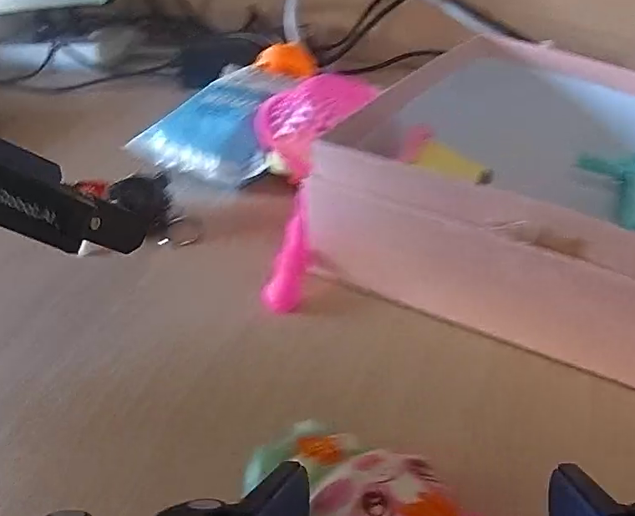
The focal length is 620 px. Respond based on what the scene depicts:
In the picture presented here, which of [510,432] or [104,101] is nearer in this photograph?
[510,432]

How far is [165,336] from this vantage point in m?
0.264

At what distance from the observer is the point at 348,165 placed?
248mm

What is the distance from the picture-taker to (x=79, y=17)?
57.8 cm

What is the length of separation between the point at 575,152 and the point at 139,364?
0.293 m

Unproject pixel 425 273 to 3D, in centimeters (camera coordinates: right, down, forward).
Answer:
(4.5, 0.6, 25.5)

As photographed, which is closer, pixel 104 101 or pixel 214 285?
pixel 214 285

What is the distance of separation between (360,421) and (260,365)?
49 millimetres

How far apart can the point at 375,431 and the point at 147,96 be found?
14.73 inches

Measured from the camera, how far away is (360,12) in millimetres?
504

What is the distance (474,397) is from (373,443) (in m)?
0.045

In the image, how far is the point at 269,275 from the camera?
0.962 feet

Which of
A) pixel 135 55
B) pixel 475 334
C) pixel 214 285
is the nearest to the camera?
pixel 475 334

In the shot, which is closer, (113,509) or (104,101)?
(113,509)

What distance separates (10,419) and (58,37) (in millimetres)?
467

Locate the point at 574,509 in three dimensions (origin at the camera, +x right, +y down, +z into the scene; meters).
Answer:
(0.046, 0.046, 0.101)

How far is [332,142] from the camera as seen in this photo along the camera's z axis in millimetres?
265

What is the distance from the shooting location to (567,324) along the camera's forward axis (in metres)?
0.226

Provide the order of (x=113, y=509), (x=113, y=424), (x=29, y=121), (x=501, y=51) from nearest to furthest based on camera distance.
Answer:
(x=113, y=509), (x=113, y=424), (x=501, y=51), (x=29, y=121)

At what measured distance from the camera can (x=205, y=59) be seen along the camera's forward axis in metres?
0.487

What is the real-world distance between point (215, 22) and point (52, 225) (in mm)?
415

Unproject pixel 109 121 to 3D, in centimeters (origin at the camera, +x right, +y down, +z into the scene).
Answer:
(-16.2, -10.7, 45.6)

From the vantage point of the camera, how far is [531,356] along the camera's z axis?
0.243m
